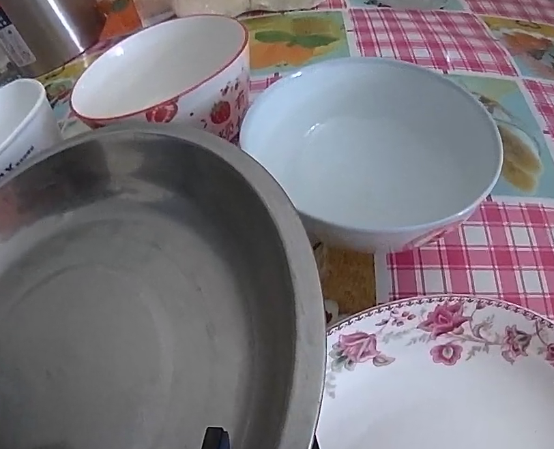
Input: Compute the depth of the surface at (194, 45) in camera coordinates. In m, please. Use a full sentence.
Output: In camera coordinates, the surface at (194, 45) has a depth of 0.268 m.
Input: I want to know how far the surface at (139, 160) is from the camera. In m, please. Use a full sentence.
Output: The estimated depth of the surface at (139, 160) from the camera is 0.188 m.
Input: How far back from the lens is the surface at (391, 189) in m? Use a full sentence.
Output: The range from the camera to the surface at (391, 189) is 0.190 m.
Input: Check whether the distance from the camera to the surface at (259, 432) is below 0.22 m. (yes/no)
Output: yes
